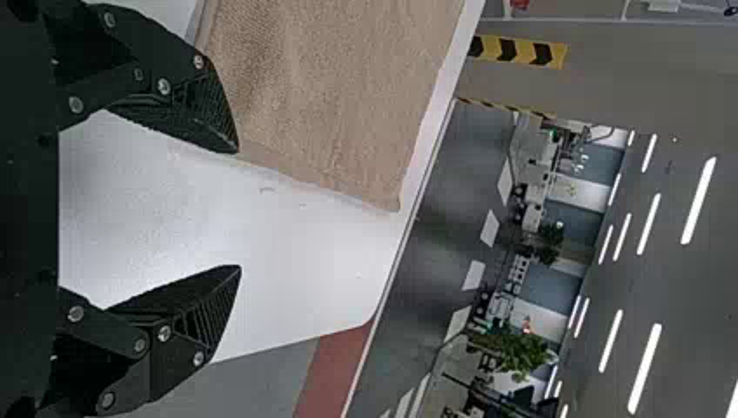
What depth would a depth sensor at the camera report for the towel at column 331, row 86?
0.34 m.
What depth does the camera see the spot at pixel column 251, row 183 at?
0.28 m.
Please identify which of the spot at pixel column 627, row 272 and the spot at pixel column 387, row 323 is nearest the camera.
The spot at pixel column 387, row 323.
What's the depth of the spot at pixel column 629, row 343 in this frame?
6.16 m.
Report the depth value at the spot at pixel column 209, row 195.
0.25 m.
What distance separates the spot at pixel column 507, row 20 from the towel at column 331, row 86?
2.09 m.
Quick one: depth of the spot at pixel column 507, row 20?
2.06 m.
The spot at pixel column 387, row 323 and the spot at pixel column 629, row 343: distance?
5.06 m.
